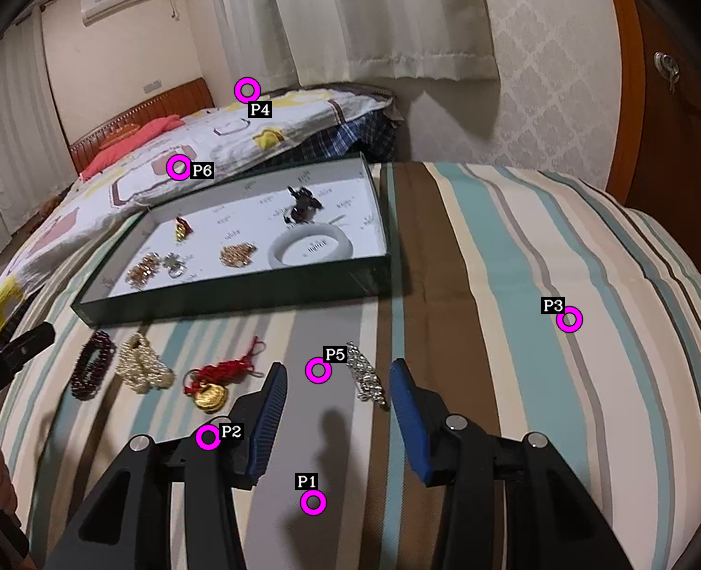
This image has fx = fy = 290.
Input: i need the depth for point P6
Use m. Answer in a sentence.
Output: It's 0.597 meters away.
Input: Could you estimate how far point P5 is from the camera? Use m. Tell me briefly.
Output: Close to 0.159 meters.
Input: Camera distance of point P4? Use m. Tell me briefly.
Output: About 1.214 meters.
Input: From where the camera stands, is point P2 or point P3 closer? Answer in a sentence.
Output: It looks like point P2 is nearer.
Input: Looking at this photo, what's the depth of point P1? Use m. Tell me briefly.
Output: 0.104 meters, roughly.
